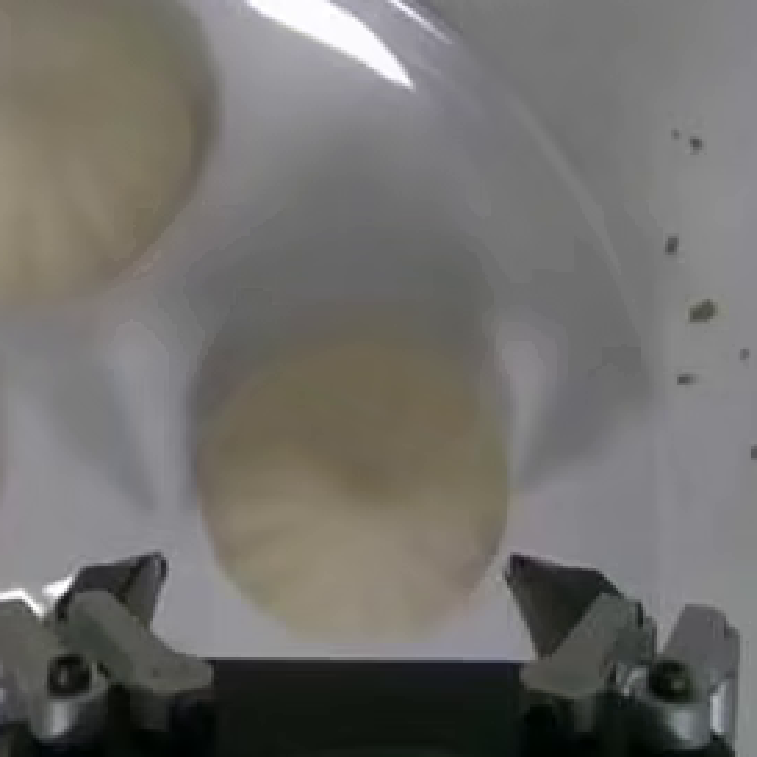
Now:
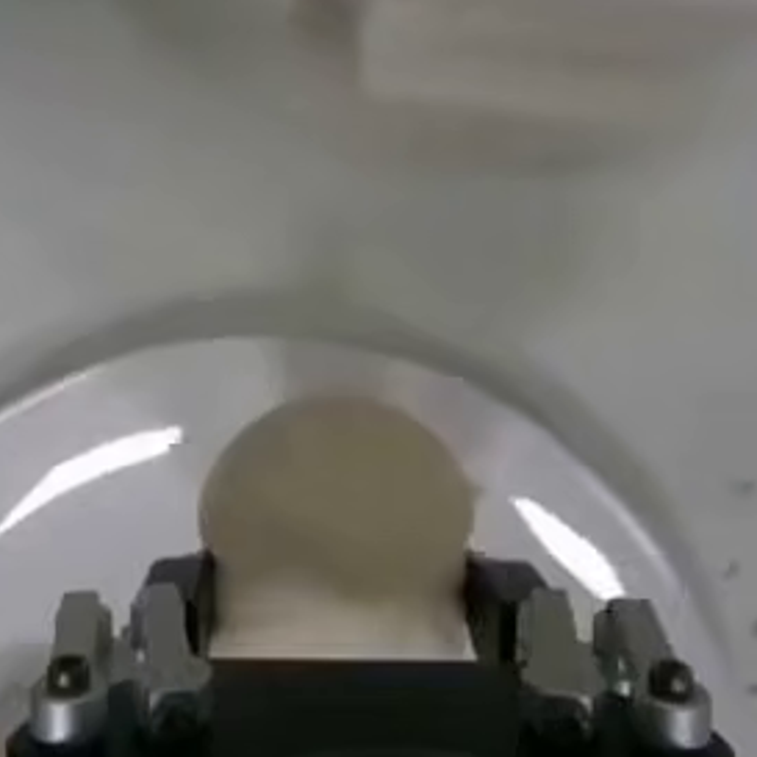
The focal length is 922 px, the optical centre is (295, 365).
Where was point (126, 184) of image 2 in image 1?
out of view
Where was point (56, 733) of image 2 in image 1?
on the gripper
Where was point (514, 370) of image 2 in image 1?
out of view
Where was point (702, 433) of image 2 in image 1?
[655, 75]
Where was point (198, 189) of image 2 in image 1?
out of view
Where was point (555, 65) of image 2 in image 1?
out of view
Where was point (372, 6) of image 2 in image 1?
out of view
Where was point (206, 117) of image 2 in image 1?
out of view
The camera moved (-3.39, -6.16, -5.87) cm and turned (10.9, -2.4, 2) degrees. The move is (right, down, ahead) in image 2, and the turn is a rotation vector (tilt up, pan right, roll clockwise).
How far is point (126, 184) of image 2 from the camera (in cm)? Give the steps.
In image 1: out of view, so can't triangulate
Depth ≈ 33.7 cm
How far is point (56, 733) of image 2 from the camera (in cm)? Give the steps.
In image 1: it moves with the camera, so can't triangulate
Depth ≈ 14.3 cm
